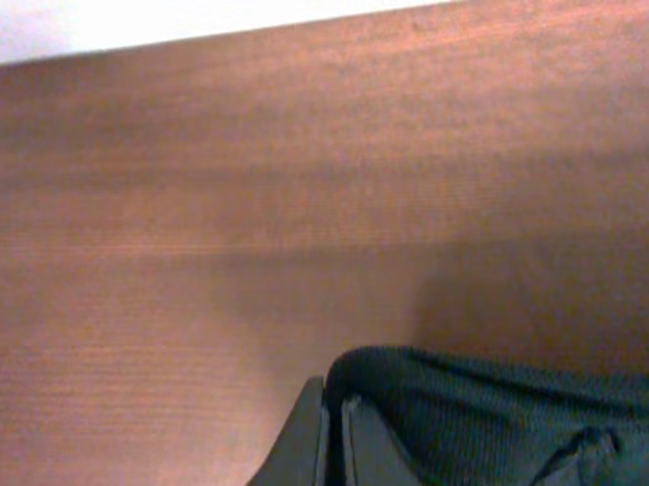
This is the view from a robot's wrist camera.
lens-to-surface at (x=341, y=114) distance = 27 cm
depth order the surface at (x=322, y=120) vs the surface at (x=598, y=312) - farther = the surface at (x=322, y=120)
the surface at (x=192, y=301) camera range = 27 cm
range to the surface at (x=25, y=293) = 30 cm
measured distance the surface at (x=192, y=301) to the surface at (x=244, y=312) = 3 cm
the surface at (x=375, y=321) depth value = 25 cm
sensor-to-surface at (x=244, y=312) distance = 26 cm
